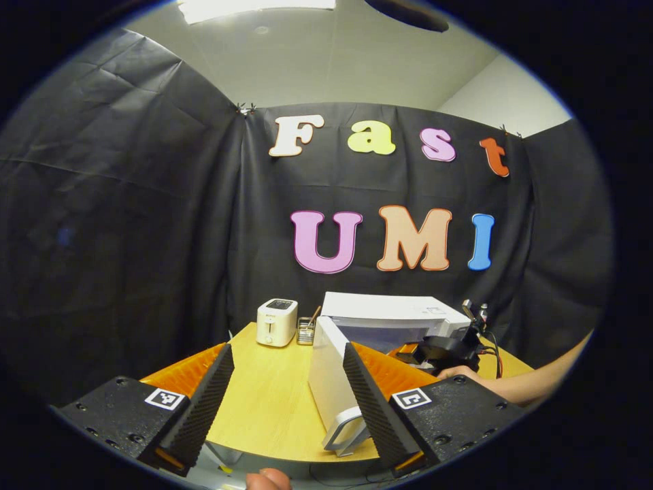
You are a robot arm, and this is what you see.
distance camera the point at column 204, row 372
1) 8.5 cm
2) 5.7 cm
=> 1
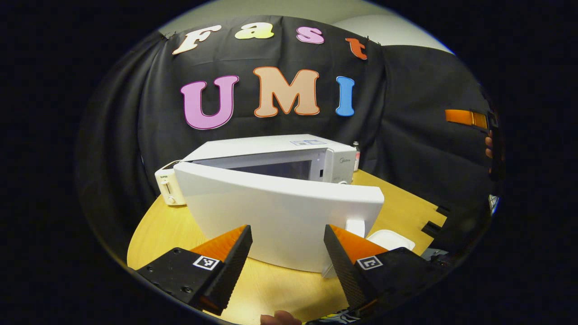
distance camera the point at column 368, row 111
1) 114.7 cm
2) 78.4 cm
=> 2
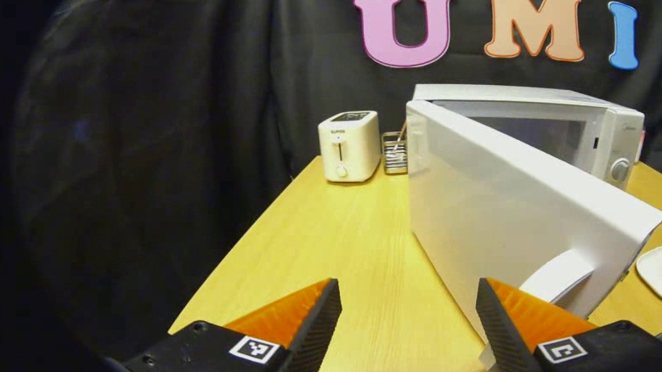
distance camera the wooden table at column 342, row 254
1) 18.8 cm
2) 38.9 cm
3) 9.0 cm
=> 2
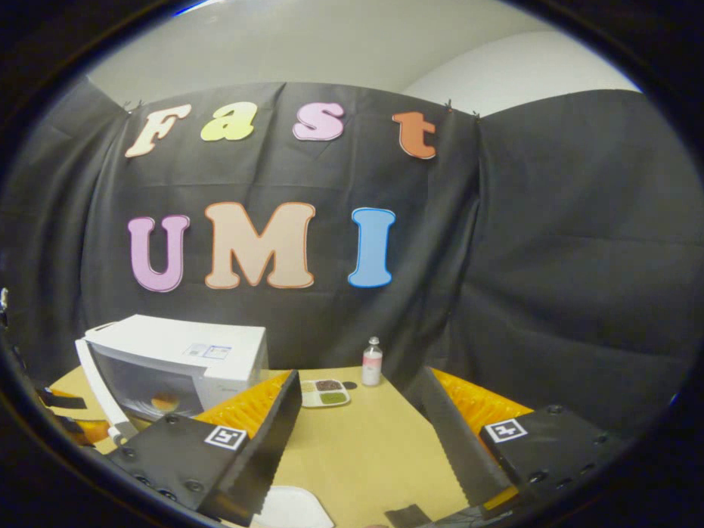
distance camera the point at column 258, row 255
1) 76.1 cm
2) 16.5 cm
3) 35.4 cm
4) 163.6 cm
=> 1
